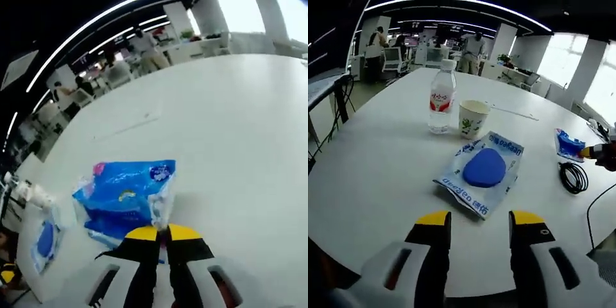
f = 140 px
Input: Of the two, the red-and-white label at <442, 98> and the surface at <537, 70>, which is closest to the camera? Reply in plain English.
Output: The red-and-white label at <442, 98>, I think.
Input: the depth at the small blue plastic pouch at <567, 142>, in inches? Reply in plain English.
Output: 12.7 inches.
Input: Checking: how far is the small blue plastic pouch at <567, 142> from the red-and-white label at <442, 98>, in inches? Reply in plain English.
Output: I'd say 14.9 inches.
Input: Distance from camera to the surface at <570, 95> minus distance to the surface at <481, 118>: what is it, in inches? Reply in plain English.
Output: Around 39.5 inches deeper.
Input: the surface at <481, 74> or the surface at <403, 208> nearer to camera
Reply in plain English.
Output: It looks like the surface at <403, 208> is nearer.
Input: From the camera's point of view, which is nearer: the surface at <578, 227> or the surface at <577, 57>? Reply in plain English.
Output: Looks like the surface at <578, 227>.
